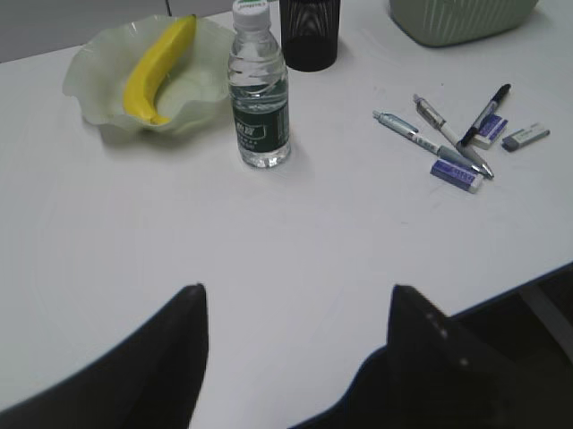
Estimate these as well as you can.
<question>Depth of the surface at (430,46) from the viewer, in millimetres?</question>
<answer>Somewhere near 624 mm.</answer>
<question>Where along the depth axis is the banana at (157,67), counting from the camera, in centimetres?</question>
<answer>Maybe 55.3 cm.</answer>
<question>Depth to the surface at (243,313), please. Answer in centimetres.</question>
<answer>About 38.2 cm from the camera.</answer>
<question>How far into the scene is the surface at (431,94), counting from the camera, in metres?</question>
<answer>Roughly 0.558 m.</answer>
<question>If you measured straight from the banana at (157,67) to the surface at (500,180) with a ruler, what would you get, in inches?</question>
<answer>I get 16.6 in.</answer>
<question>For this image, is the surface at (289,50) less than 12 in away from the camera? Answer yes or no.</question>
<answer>No</answer>
